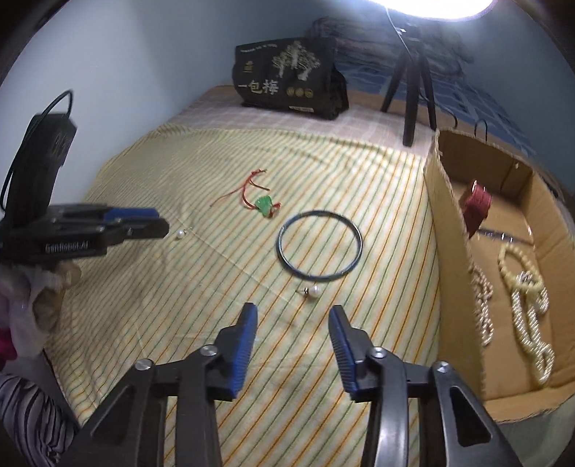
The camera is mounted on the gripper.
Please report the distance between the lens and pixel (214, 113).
42.9 cm
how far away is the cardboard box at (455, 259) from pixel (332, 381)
11.3 cm
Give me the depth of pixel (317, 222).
20.3 cm
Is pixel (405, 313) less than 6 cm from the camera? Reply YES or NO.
NO
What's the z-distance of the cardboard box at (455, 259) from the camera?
11.4 cm
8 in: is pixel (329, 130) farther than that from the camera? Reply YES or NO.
YES
